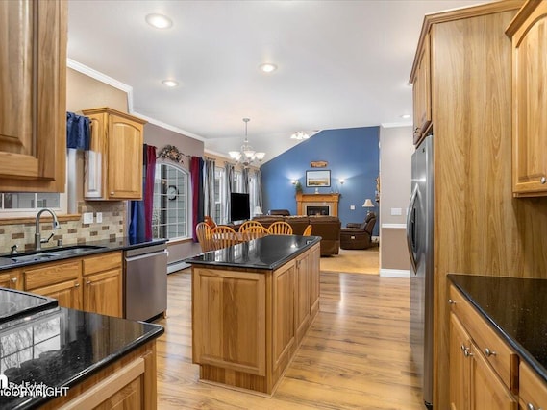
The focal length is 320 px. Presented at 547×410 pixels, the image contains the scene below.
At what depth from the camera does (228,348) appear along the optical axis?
2.25 meters

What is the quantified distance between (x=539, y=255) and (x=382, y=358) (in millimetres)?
1507

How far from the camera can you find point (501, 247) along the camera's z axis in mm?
1767

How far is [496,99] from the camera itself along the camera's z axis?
5.77 ft

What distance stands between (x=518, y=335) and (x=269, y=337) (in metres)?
1.45

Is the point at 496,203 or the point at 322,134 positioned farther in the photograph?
the point at 322,134

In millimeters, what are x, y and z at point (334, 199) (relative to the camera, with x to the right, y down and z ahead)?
(2172, -206, 11510)

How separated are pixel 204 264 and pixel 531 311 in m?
1.83

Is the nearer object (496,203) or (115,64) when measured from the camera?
(496,203)

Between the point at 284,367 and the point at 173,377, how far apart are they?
0.84 metres

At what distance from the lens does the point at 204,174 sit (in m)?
6.98

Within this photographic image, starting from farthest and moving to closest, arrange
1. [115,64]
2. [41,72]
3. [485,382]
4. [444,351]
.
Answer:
[115,64]
[444,351]
[485,382]
[41,72]

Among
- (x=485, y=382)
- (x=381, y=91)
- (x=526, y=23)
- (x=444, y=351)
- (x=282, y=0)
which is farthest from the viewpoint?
(x=381, y=91)

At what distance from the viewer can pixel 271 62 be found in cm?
319

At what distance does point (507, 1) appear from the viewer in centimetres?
171

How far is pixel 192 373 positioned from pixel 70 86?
300 centimetres

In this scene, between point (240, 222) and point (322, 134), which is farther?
point (322, 134)

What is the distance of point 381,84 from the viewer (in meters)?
3.76

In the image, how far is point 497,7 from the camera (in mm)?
1731

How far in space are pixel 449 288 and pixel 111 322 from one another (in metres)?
1.71

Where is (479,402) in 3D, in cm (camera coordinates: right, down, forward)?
(85, 82, 132)

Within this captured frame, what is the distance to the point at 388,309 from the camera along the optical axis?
3906 mm

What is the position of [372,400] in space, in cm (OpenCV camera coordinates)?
(66, 130, 213)
